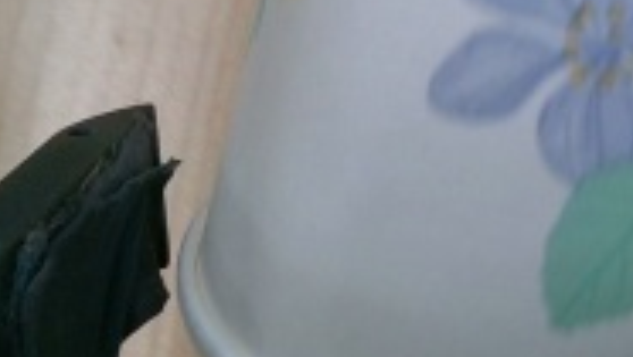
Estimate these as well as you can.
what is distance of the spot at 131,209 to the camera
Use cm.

About 8.1 centimeters.

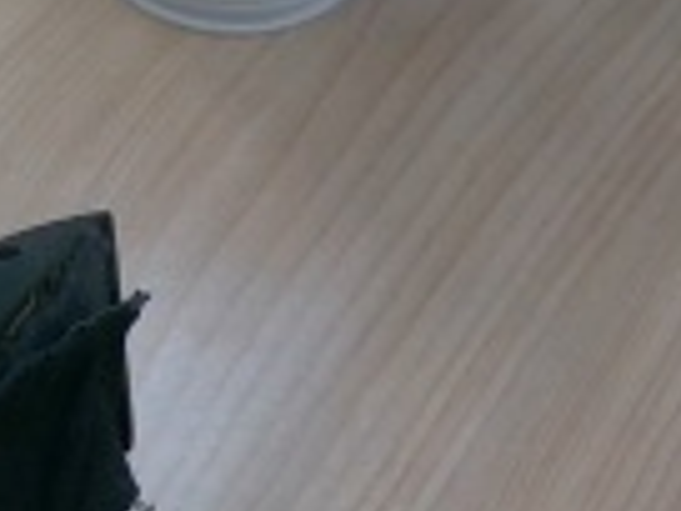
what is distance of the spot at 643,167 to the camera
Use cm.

About 24.9 centimeters.

